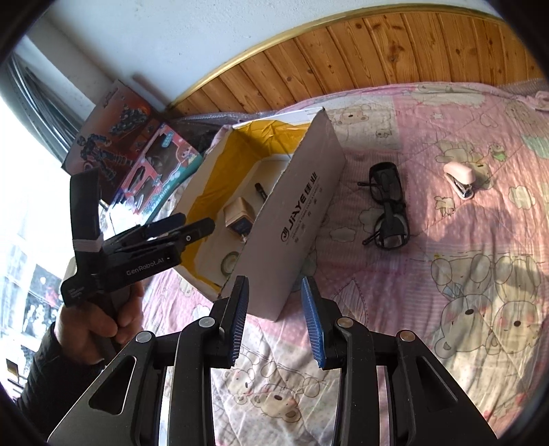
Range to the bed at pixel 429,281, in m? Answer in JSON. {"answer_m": 0.196}
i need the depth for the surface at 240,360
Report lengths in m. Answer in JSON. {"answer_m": 0.272}
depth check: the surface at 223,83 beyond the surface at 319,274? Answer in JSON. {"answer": true}
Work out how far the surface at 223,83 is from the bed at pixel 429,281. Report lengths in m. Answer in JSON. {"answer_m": 0.721}
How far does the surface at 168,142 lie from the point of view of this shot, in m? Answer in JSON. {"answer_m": 0.647}
